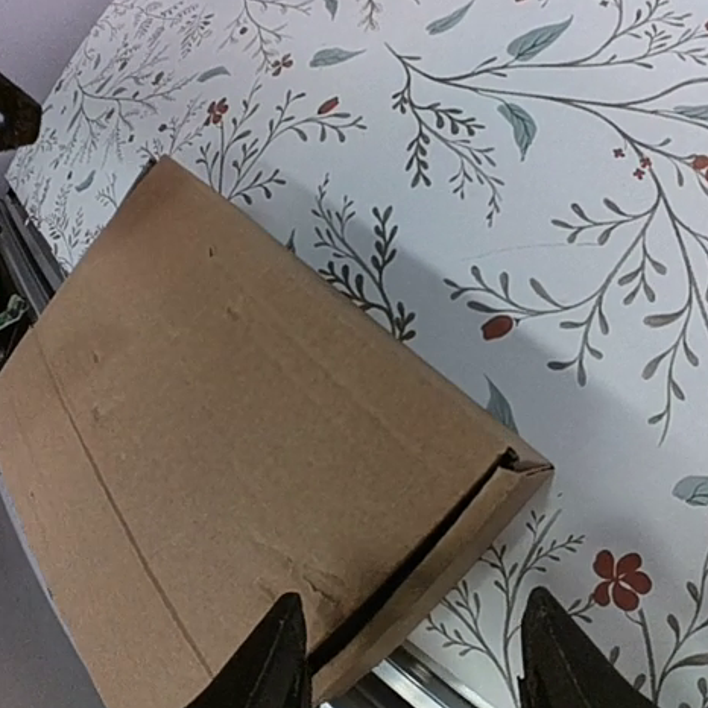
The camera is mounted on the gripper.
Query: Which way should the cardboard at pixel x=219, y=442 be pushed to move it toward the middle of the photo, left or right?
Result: right
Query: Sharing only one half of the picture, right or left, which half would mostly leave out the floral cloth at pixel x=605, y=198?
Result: left
